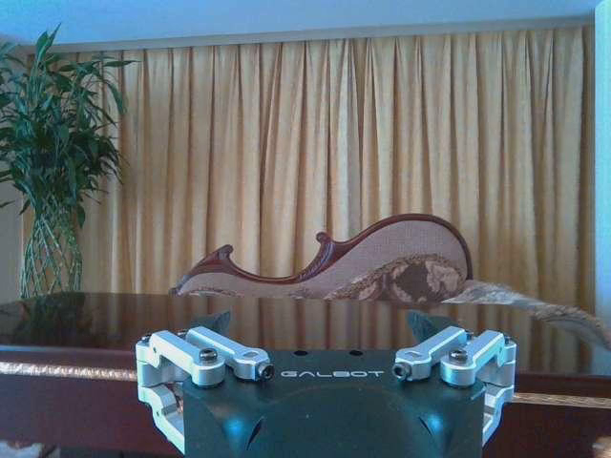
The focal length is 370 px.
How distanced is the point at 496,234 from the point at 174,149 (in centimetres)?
239.6

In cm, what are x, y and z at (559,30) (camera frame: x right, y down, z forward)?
(175.7, -137.4, 252.6)

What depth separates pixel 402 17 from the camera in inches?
90.45

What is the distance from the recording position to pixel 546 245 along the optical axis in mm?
2534

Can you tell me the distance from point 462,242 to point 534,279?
0.794 meters

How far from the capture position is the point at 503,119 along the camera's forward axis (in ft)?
8.398

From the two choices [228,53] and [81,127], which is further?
[228,53]

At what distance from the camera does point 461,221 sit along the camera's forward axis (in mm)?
2564

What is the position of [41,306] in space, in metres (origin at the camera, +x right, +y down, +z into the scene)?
(-0.571, 0.166, 0.811)

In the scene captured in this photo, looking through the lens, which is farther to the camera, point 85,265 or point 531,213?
point 85,265

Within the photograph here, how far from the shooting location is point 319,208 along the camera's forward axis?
8.686 ft

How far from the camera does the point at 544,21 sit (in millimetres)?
2435

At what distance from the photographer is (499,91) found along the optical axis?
255.3 cm

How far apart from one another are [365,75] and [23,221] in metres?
2.833

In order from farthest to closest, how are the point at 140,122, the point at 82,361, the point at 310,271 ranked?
the point at 140,122, the point at 310,271, the point at 82,361

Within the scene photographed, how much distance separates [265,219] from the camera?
272.2 cm

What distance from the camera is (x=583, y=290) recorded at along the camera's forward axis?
2476 millimetres

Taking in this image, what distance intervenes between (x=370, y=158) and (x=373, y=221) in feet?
1.480

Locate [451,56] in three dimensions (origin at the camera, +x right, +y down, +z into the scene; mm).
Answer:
(1043, -1224, 2595)

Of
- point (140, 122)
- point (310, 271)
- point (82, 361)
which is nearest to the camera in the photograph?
point (82, 361)

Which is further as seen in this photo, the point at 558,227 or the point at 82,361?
the point at 558,227

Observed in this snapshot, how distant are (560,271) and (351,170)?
5.163 ft

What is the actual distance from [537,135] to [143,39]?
282.5 cm
